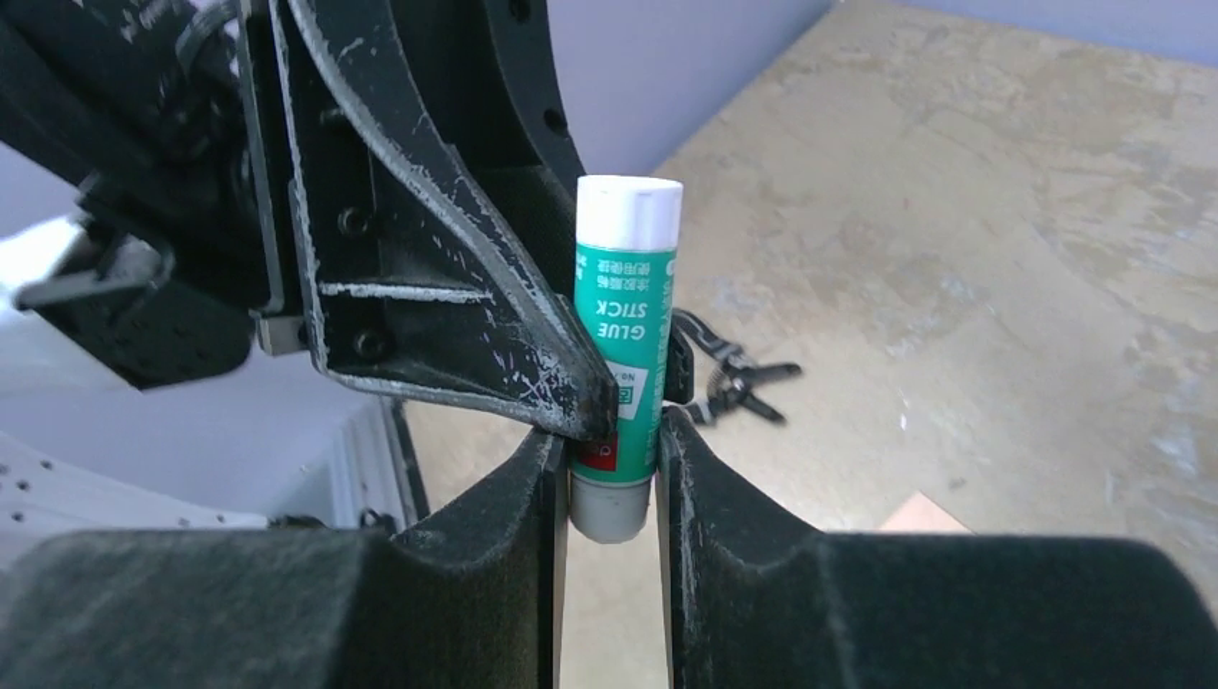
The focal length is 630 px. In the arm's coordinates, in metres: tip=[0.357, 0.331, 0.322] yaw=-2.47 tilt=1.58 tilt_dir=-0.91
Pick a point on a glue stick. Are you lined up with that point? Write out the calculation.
Glue stick: at (628, 316)
Where the gripper would land if lowered vertically: (612, 463)
Offset right in the image ~ 0.027 m
Offset up in the image ~ 0.002 m
Image right, in the arm's axes = (cos(yaw), sin(yaw)) = (cos(-2.47), sin(-2.47)) = (-0.783, -0.622)
Image up, in the arm's axes = (-sin(yaw), cos(yaw)) = (0.622, -0.783)
Move = offset right * image right + offset up * image up = 0.027 * (-0.783, -0.622) + 0.002 * (0.622, -0.783) = (-0.020, -0.018) m
Goal = tip + move = (0.357, 0.331) + (-0.020, -0.018) = (0.337, 0.313) m
Distance to move = sqrt((-0.020)**2 + (-0.018)**2) = 0.027 m
Lined up (within 0.02 m)? 0.027 >= 0.02, so no
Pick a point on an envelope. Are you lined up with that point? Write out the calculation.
Envelope: at (919, 513)
Where the gripper would land if lowered vertically: (612, 463)
Offset right in the image ~ 0.043 m
Offset up in the image ~ 0.109 m (as if seen from straight overhead; perspective puts the point's pixel below the landing spot)
Image right, in the arm's axes = (cos(yaw), sin(yaw)) = (cos(-2.47), sin(-2.47)) = (-0.783, -0.622)
Image up, in the arm's axes = (-sin(yaw), cos(yaw)) = (0.622, -0.783)
Move = offset right * image right + offset up * image up = 0.043 * (-0.783, -0.622) + 0.109 * (0.622, -0.783) = (0.034, -0.112) m
Goal = tip + move = (0.357, 0.331) + (0.034, -0.112) = (0.391, 0.219) m
Distance to move = sqrt(0.034**2 + (-0.112)**2) = 0.117 m
Lined up (within 0.02 m)? 0.117 >= 0.02, so no
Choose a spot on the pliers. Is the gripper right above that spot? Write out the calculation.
Pliers: at (726, 385)
Where the gripper would land if lowered vertically: (612, 463)
Offset right in the image ~ -0.062 m (as if seen from straight overhead; perspective puts the point's pixel right of the landing spot)
Offset up in the image ~ 0.247 m
Image right, in the arm's axes = (cos(yaw), sin(yaw)) = (cos(-2.47), sin(-2.47)) = (-0.783, -0.622)
Image up, in the arm's axes = (-sin(yaw), cos(yaw)) = (0.622, -0.783)
Move = offset right * image right + offset up * image up = -0.062 * (-0.783, -0.622) + 0.247 * (0.622, -0.783) = (0.202, -0.155) m
Goal = tip + move = (0.357, 0.331) + (0.202, -0.155) = (0.559, 0.176) m
Distance to move = sqrt(0.202**2 + (-0.155)**2) = 0.255 m
Lined up (within 0.02 m)? 0.255 >= 0.02, so no
